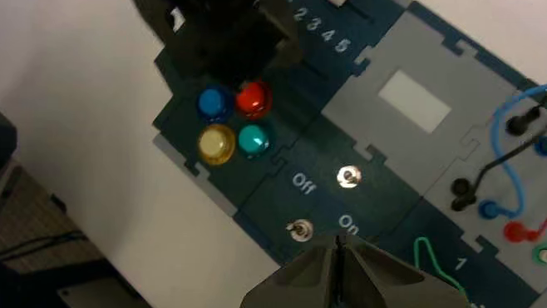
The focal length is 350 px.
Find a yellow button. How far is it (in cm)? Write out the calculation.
Location: (214, 144)
Edges: (216, 124), (216, 164)
Apparent size = 164 - 124 = 40 px
Actual size ≈ 3.2 cm
Depth = focal length * actual size / apparent size = 350 * 3.2 / 40 = 28.0 cm
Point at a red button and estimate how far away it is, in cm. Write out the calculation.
Location: (253, 98)
Edges: (243, 111), (268, 87)
Apparent size = sqrt((268 - 243)^2 + (111 - 87)^2) = 35 px
Actual size ≈ 2.8 cm
Depth = focal length * actual size / apparent size = 350 * 2.8 / 35 = 28.0 cm
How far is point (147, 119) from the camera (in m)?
0.406
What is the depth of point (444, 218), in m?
0.248
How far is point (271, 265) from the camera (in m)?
0.363
